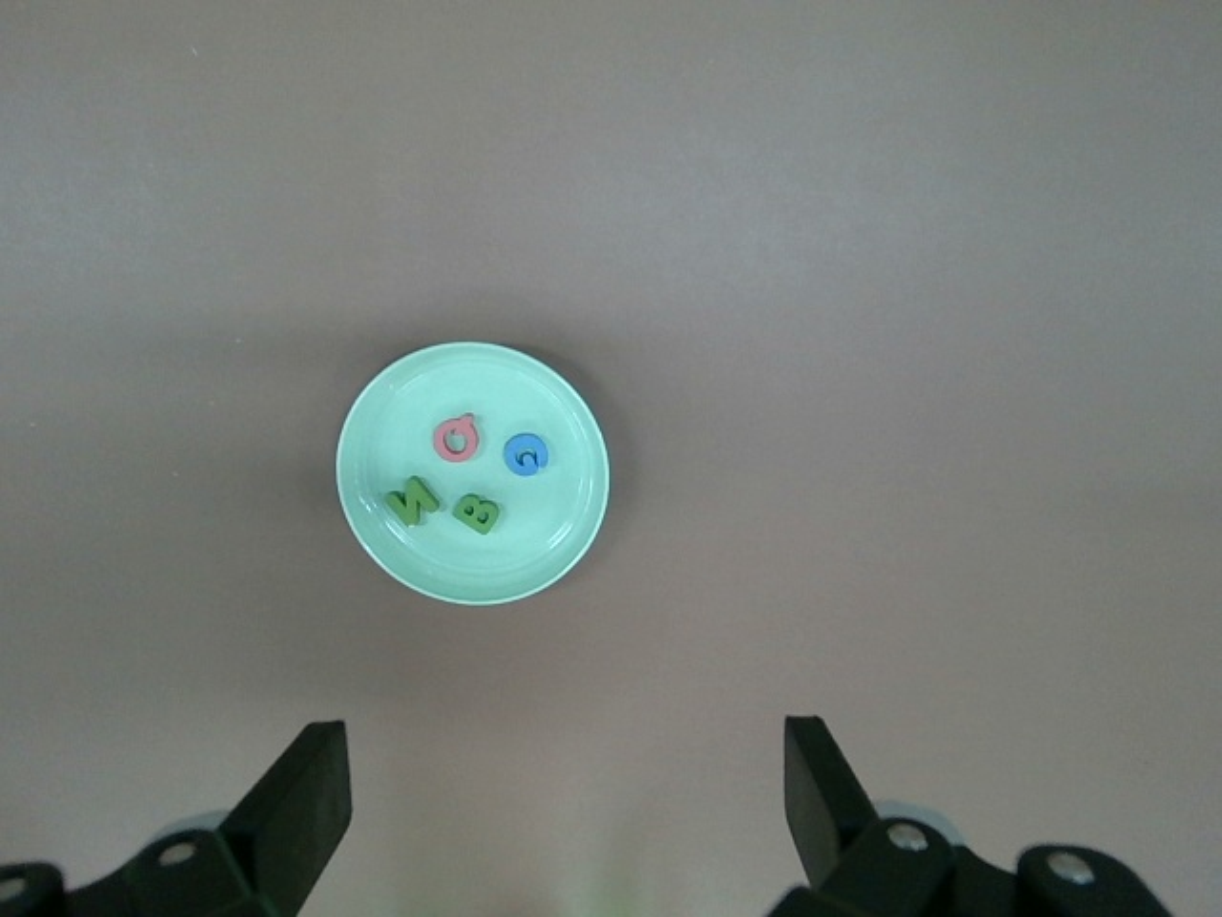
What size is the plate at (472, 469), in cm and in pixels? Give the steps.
Physical size ≈ 19.7 cm
Edge pixels: (337, 473), (608, 473)
Size in the image = 608 − 337 = 271 px
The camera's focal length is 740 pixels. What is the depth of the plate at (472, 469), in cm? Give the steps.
Depth = focal length × physical size ÷ size in the image = 740 × 19.7 ÷ 271 = 53.8 cm
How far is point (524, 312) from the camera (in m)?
0.535
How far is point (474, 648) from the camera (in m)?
0.599
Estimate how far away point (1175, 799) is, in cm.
64.4
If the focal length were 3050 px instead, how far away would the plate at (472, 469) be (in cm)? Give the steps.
Depth = focal length × physical size ÷ size in the image = 3050 × 19.7 ÷ 271 = 221.7 cm
